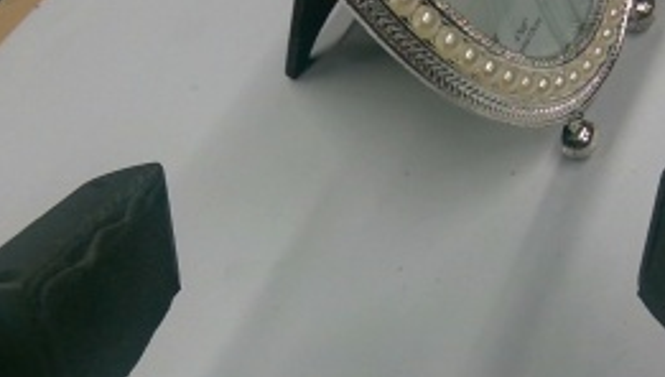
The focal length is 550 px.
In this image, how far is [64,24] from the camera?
0.347m

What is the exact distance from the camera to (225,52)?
0.888 feet

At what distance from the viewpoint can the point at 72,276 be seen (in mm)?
71

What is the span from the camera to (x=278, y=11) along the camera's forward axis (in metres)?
0.275

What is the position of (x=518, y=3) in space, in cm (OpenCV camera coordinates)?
(5.1, -5.0, 14.9)

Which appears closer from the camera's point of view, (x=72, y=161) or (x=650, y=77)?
(x=650, y=77)

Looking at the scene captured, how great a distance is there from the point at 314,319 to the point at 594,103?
0.118 meters

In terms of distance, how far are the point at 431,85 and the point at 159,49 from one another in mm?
201

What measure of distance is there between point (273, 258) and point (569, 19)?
12.1cm

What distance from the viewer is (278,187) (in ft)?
0.686

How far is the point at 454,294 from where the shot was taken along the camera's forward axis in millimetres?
162

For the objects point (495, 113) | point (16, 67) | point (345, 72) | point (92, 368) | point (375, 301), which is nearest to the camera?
point (92, 368)

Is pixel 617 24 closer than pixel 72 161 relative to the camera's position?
Yes

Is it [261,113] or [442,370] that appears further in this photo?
[261,113]

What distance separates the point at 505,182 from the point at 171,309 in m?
0.123

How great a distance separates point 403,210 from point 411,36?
7.3 centimetres

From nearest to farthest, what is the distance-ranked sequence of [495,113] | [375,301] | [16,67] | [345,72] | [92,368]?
[92,368] < [495,113] < [375,301] < [345,72] < [16,67]

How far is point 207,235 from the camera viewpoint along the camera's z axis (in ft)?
0.684

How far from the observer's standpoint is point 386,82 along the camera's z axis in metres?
0.221

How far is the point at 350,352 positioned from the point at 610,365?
0.073m

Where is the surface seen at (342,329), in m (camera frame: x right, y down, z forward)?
(0.003, 0.044, 0.169)

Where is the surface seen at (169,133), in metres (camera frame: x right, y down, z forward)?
(-0.071, -0.024, 0.249)

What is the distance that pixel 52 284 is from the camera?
0.221 ft
